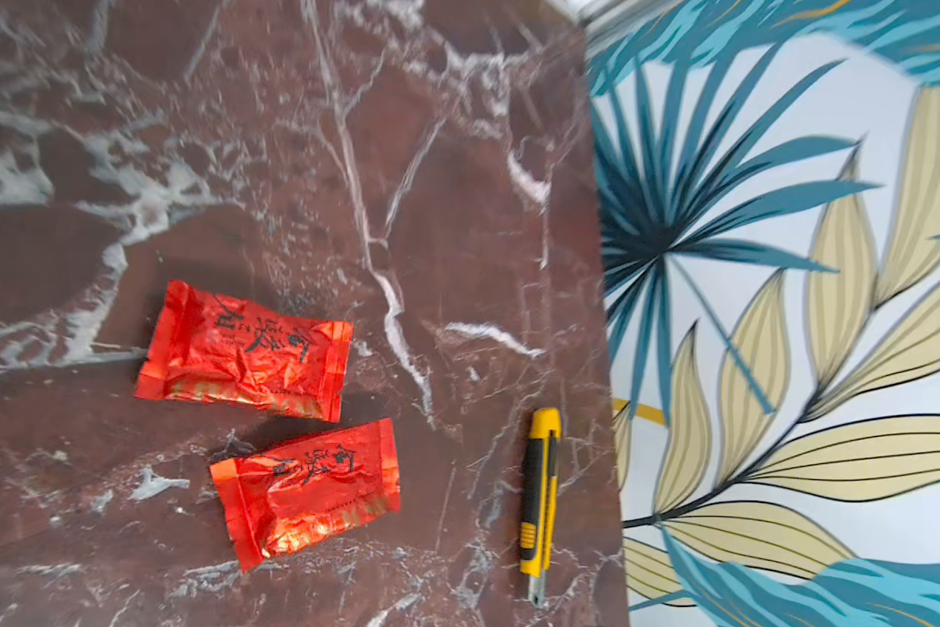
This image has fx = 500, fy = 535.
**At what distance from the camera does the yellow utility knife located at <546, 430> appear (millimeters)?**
about 440 mm

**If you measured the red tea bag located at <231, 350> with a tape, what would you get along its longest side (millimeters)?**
about 95 mm

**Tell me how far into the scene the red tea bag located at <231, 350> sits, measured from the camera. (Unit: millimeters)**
about 242 mm

